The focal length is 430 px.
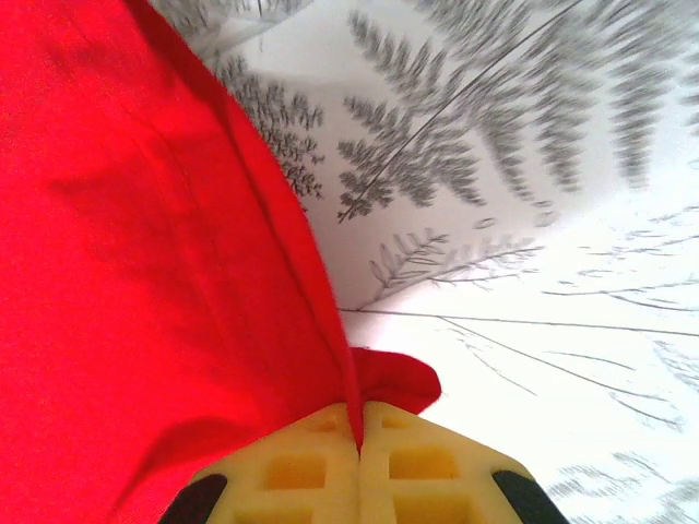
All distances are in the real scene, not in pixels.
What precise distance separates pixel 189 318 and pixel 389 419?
0.07 meters

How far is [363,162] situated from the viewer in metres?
0.12

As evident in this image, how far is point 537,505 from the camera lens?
54 mm

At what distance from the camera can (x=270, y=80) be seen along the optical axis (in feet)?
0.39

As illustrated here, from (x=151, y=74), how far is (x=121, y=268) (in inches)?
2.07

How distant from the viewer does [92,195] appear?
0.12m

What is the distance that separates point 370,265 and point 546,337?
5.7 centimetres

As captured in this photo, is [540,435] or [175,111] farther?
[540,435]

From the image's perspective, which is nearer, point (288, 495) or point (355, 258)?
point (288, 495)

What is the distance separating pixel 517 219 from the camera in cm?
12.0

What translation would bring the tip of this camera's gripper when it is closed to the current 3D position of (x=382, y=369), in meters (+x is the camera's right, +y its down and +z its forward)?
(0.008, -0.004, 0.031)

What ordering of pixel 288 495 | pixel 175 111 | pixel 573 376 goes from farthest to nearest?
1. pixel 573 376
2. pixel 175 111
3. pixel 288 495

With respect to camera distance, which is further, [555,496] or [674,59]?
[555,496]

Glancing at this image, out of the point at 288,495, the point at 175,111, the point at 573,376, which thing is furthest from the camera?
the point at 573,376

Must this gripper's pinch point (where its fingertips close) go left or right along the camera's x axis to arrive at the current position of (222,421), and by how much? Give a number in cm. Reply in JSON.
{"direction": "left", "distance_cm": 3.9}

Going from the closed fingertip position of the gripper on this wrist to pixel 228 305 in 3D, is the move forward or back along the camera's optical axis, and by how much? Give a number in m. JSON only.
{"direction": "forward", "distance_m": 0.021}

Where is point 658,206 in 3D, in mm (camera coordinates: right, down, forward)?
(85, -15, 117)

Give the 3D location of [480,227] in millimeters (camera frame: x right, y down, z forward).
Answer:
(36, -10, 121)

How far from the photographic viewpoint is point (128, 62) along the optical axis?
108mm

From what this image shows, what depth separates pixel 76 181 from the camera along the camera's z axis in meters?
0.12

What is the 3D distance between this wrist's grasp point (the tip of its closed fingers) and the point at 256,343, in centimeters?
3.7

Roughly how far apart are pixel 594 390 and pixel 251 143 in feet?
0.40

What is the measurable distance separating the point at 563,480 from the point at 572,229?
3.15 inches

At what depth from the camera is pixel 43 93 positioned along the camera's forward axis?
113mm

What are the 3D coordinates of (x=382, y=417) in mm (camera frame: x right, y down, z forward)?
(6, 30, 83)

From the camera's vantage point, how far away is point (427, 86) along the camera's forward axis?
0.12 m
